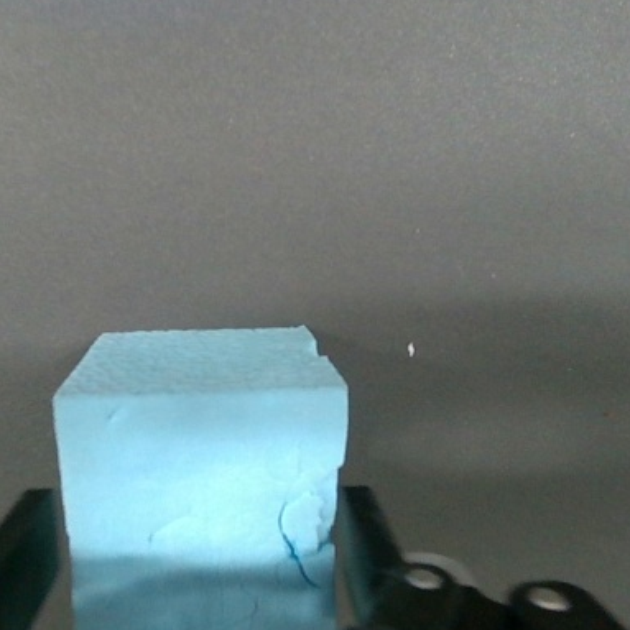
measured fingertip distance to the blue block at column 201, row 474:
41 mm
